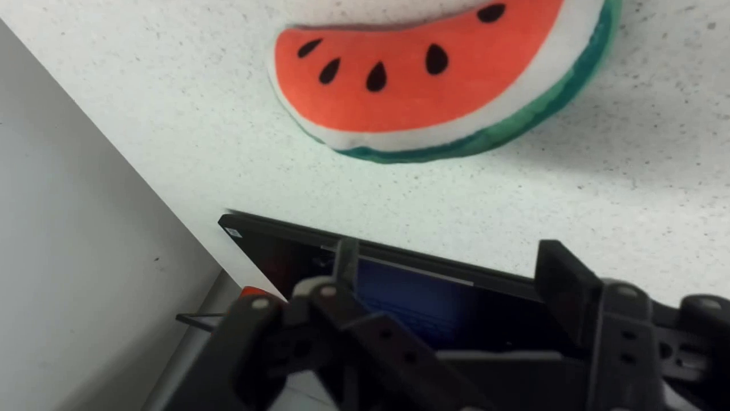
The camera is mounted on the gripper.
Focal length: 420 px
Of the spot at pixel (163, 344) and the spot at pixel (355, 383), the more remote from the camera is the spot at pixel (163, 344).
Of the spot at pixel (178, 365) and the spot at pixel (393, 78), the more remote from the camera is the spot at pixel (178, 365).
Of the spot at pixel (142, 380) and the spot at pixel (492, 391), the more remote from the camera is the spot at pixel (142, 380).
The distance from the spot at pixel (492, 391) to the spot at pixel (142, 380) is 67.6 cm.
Between the spot at pixel (355, 383) and the spot at pixel (393, 78), the distance is 9.7 cm.
The range from the camera to the spot at pixel (534, 133) is 19.1 cm.
The actual distance between the spot at pixel (534, 133) and the spot at pixel (163, 344) is close to 63.8 cm.
